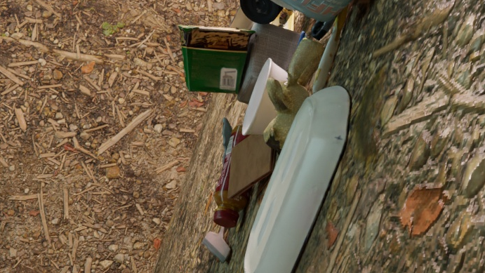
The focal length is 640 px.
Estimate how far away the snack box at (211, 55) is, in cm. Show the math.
Edge pixels: (180, 32), (254, 32)
True size ≈ 11.9 cm
Size in the image = 254 − 180 = 74 px
Depth = focal length × true size ÷ size in the image = 640 × 11.9 ÷ 74 = 102.9 cm
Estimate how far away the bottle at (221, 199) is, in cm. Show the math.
Edge pixels: (239, 126), (226, 228)
True size ≈ 17.7 cm
Size in the image = √((239 − 226)² + (228 − 126)²) = 103 px
Depth = focal length × true size ÷ size in the image = 640 × 17.7 ÷ 103 = 110.0 cm
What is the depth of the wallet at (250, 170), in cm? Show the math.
Edge pixels: (248, 135), (248, 189)
True size ≈ 8.6 cm
Size in the image = 189 − 135 = 54 px
Depth = focal length × true size ÷ size in the image = 640 × 8.6 ÷ 54 = 101.9 cm
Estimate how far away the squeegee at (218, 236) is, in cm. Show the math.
Edge pixels: (223, 117), (221, 262)
True size ≈ 26.7 cm
Size in the image = √((223 − 221)² + (262 − 117)²) = 145 px
Depth = focal length × true size ÷ size in the image = 640 × 26.7 ÷ 145 = 117.8 cm
